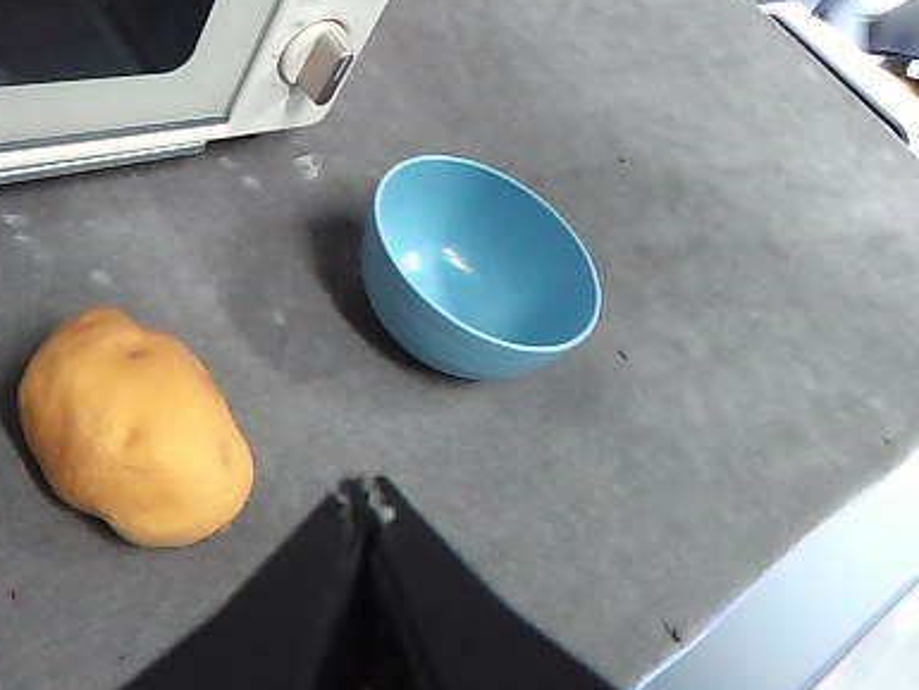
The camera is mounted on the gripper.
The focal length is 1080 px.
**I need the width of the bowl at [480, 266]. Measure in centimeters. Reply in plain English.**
Best guess: 11.9 centimeters.

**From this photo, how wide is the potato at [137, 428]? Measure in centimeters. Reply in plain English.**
My estimate is 6.6 centimeters.

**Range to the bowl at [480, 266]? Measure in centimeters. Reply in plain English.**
Around 55.6 centimeters.

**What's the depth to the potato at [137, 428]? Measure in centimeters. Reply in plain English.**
Looks like 35.8 centimeters.

